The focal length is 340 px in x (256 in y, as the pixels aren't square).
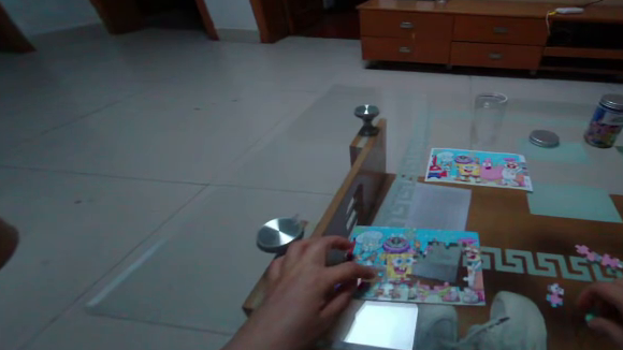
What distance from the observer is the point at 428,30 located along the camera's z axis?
56.01 inches

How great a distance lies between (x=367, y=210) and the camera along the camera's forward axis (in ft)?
2.840

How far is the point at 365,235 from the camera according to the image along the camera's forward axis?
440 mm

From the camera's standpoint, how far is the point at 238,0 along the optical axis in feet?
6.956

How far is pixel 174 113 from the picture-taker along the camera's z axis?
1.618m

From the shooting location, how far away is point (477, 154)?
1.693 feet

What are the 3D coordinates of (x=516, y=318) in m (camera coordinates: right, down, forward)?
(0.316, 0.299, 0.540)

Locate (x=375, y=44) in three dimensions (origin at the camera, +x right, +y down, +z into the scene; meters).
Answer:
(0.289, -0.871, 1.600)

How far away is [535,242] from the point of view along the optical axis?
2.363ft

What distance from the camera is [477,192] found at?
81.5 cm

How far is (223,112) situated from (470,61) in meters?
1.223

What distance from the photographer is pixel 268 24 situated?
7.487ft

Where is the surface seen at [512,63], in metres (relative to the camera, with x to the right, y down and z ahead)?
(1.011, -0.738, 1.451)
